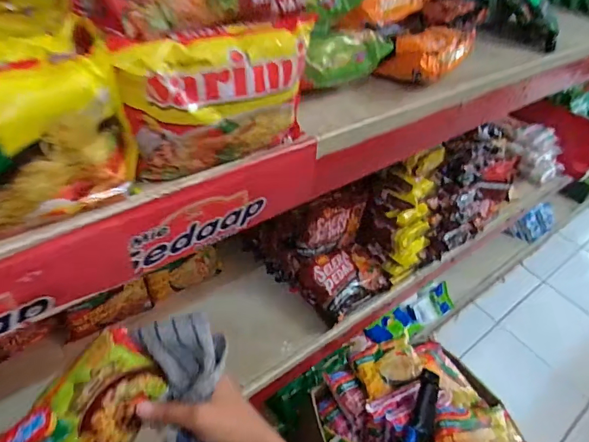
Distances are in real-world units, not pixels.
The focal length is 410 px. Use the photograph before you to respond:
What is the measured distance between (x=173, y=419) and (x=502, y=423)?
0.57 meters

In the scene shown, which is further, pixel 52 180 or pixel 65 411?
pixel 65 411

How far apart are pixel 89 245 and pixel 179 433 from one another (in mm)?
214

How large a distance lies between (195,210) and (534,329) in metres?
1.43

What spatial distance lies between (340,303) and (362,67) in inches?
15.07

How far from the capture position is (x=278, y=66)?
10.23 inches

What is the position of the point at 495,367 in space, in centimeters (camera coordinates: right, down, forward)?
(69.9, 51.1, 142.1)

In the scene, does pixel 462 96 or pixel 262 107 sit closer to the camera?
pixel 262 107

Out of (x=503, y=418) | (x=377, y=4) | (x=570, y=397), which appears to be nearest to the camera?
(x=377, y=4)

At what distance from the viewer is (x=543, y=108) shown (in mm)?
1191

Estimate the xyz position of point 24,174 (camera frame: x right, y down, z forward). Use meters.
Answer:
(-0.130, -0.022, 0.197)

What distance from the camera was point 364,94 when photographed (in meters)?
0.42

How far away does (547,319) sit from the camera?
1386mm

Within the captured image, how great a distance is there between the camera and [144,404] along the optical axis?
1.215ft

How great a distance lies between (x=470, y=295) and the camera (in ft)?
4.71

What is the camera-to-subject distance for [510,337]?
54.08 inches

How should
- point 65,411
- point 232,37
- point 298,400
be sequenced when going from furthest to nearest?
point 298,400 > point 65,411 > point 232,37

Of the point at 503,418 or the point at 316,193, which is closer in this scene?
the point at 316,193

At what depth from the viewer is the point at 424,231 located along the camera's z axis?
724mm

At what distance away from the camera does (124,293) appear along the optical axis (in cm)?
62.3

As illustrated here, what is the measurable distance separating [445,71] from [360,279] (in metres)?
0.36

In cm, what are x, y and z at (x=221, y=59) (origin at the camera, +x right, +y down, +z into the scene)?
(-4.3, -9.5, 24.1)

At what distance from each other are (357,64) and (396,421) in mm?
557
